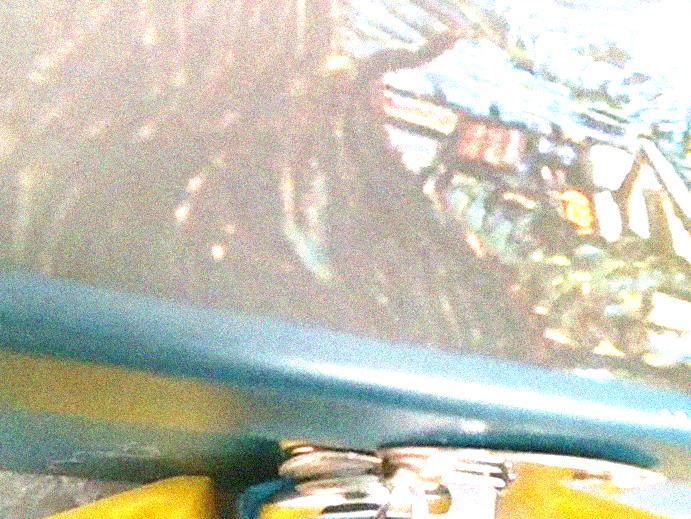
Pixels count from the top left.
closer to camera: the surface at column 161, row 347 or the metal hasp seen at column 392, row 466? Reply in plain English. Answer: Between the surface at column 161, row 347 and the metal hasp seen at column 392, row 466, the one closer to the camera is the surface at column 161, row 347.
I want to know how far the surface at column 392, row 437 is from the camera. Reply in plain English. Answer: From the viewpoint of this photo, the surface at column 392, row 437 is 6.4 centimetres away.
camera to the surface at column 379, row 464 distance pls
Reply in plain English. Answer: In this image, the depth of the surface at column 379, row 464 is roughly 7.4 centimetres.
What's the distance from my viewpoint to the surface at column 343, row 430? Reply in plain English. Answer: The depth of the surface at column 343, row 430 is 6.2 centimetres.
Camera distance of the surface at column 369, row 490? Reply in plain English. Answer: The distance between the lens and the surface at column 369, row 490 is 7.6 centimetres.
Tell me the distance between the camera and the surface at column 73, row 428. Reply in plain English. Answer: The estimated depth of the surface at column 73, row 428 from the camera is 6.7 centimetres.
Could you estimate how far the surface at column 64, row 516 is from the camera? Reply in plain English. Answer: The depth of the surface at column 64, row 516 is 7.8 centimetres.
